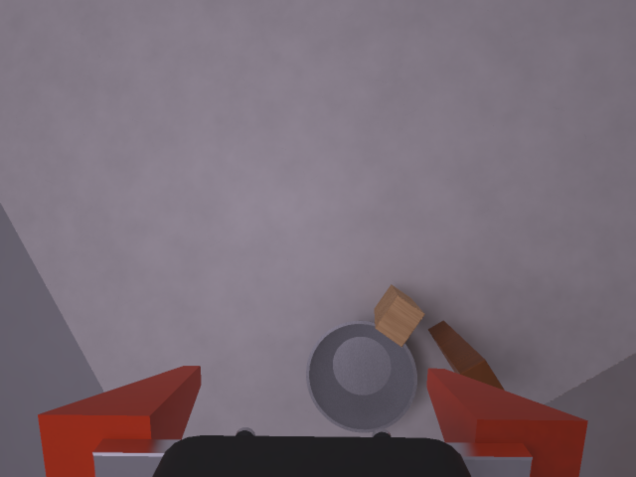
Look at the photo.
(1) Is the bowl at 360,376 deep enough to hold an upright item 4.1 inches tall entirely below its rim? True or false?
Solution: False.
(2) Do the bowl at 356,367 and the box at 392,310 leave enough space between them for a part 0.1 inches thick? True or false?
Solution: True.
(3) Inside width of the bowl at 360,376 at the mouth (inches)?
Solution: 5.3 inches.
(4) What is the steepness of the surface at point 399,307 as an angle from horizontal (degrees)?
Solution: 0°.
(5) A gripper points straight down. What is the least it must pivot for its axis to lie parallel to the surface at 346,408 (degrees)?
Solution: 32°.
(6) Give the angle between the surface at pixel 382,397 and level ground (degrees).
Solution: 52°.
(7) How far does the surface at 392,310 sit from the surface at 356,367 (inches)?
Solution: 7.2 inches.
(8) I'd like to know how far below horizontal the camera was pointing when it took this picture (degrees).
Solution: 82°.
